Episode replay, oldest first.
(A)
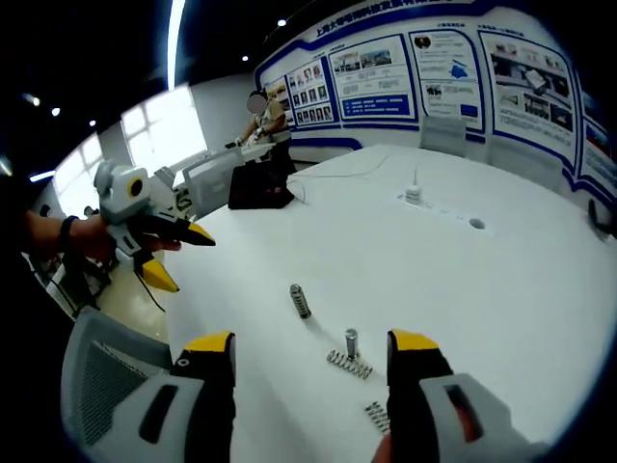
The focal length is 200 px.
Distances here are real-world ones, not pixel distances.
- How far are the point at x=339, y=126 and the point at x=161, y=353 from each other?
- 3.05 m
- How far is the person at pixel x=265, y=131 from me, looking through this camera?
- 2.06 m
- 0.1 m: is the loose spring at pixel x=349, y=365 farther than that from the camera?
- Yes
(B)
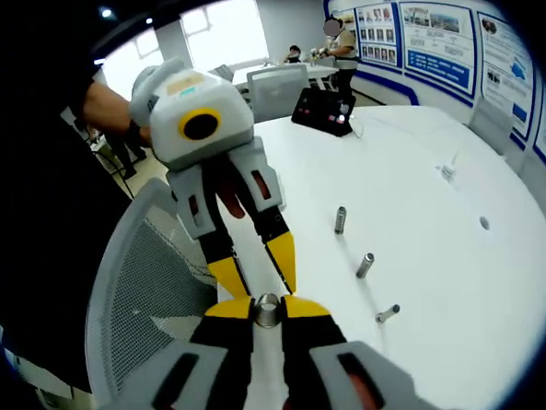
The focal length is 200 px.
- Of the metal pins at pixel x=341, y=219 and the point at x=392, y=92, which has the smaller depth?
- The metal pins at pixel x=341, y=219
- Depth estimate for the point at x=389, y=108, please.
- 0.70 m
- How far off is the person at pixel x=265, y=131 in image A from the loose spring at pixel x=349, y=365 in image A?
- 2.39 m
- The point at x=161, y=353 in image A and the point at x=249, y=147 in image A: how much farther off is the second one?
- 2.04 m
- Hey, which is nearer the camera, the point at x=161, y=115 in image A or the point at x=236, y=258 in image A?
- The point at x=236, y=258 in image A
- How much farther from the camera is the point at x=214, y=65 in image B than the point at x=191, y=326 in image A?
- 2.98 m
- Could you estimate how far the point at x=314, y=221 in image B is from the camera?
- 0.35 m
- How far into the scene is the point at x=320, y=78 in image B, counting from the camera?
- 1.74 m
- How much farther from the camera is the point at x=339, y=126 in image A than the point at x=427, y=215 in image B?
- 2.29 m
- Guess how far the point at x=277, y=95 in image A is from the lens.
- 3.20 m
